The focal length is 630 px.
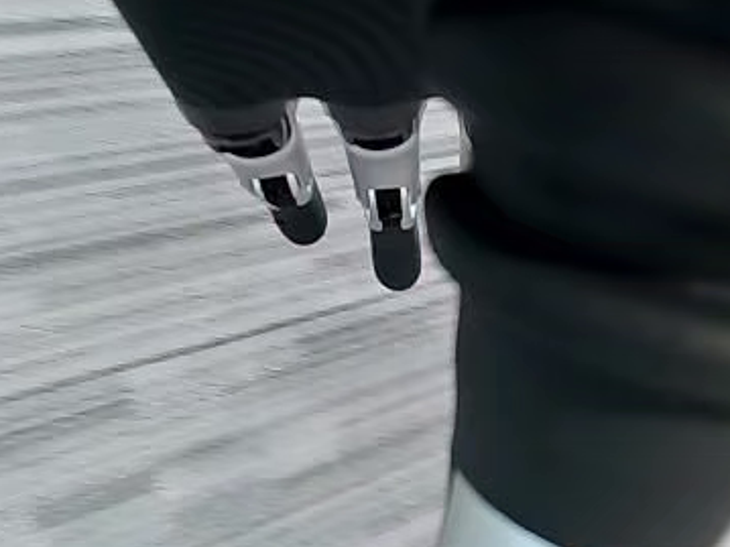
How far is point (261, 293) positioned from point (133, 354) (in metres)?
0.119

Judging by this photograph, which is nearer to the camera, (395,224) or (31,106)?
(395,224)

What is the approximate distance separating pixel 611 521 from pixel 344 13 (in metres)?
0.060

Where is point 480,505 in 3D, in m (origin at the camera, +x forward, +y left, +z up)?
(0.074, -0.014, -0.028)

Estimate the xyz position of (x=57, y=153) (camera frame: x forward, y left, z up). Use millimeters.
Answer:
(607, 257, 98)

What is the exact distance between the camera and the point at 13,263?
0.576m

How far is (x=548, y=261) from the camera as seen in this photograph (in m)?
0.059

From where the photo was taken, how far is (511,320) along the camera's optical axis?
0.205 feet

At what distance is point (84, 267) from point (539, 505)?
0.578 m

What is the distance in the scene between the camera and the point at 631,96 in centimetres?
5.0

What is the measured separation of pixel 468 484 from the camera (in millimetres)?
76

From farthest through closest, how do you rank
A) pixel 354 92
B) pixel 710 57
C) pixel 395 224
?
pixel 395 224 > pixel 354 92 > pixel 710 57

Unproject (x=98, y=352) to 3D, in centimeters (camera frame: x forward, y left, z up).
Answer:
(56.9, 22.0, -6.9)

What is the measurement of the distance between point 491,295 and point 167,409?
0.547m

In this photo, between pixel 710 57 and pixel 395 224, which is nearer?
pixel 710 57

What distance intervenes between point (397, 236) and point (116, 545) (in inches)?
18.10

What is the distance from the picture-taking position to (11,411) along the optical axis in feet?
1.783

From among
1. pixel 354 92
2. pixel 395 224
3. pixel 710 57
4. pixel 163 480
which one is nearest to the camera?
pixel 710 57

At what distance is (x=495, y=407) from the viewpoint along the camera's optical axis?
69 mm

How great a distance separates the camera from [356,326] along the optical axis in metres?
0.625

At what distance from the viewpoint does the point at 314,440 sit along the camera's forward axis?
1.915 ft

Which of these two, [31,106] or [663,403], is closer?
[663,403]

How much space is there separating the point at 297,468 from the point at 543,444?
53.8 centimetres
